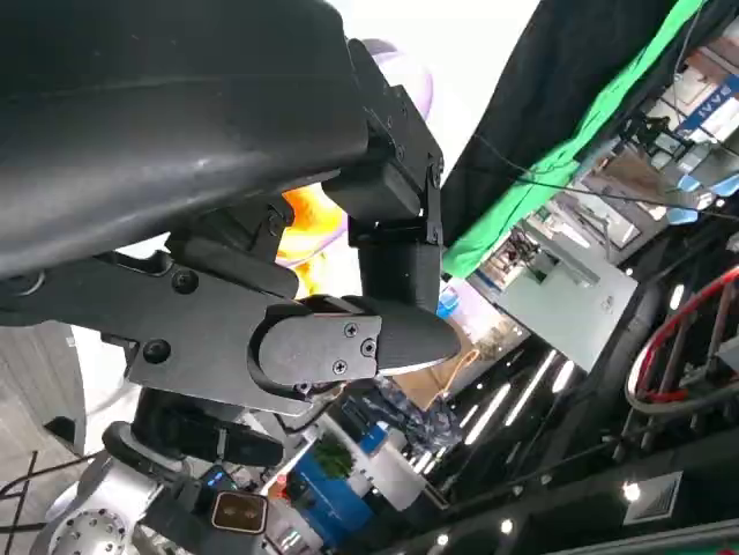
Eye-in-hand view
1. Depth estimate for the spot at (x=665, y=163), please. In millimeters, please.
About 1163 millimeters.
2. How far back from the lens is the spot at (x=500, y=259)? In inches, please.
About 305.3 inches.
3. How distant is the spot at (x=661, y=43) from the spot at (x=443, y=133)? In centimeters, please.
About 45.1 centimeters.
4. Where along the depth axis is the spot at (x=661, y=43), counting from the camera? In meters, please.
About 0.725 meters.
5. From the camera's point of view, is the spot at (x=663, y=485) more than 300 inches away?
No.
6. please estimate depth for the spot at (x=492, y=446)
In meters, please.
About 5.306 meters.
